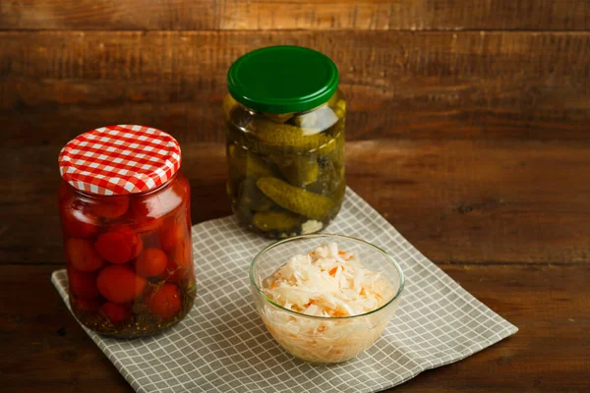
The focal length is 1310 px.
Based on this photo, what's the distance between the red and white checkered lid at (119, 160) and the glass jar of pickled cucumbers at (284, 140)?
A. 6.0 inches
B. 9.1 inches
=> A. 6.0 inches
depth of the red and white checkered lid at (119, 160)
A. 16.5 inches
B. 76.6 inches
C. 35.6 inches
D. 164.7 inches
=> C. 35.6 inches
Give the depth of point (244, 298) relative to the camera.
A. 39.4 inches
B. 99.0 inches
C. 62.5 inches
=> A. 39.4 inches
Roughly how far is the pickled cucumber at (289, 138) from the green metal lid at (282, 79) in the actual scene?
A. 0.4 inches
B. 1.1 inches
C. 0.7 inches
D. 1.9 inches
=> D. 1.9 inches
Find the depth of the glass jar of pickled cucumbers at (284, 140).
A. 72.4 inches
B. 39.6 inches
=> B. 39.6 inches
depth of the glass jar of pickled tomatoes at (126, 231)
A. 60.5 inches
B. 35.3 inches
C. 103.7 inches
D. 178.0 inches
=> B. 35.3 inches
depth from camera for the glass bowl
A. 71.1 inches
B. 35.4 inches
=> B. 35.4 inches
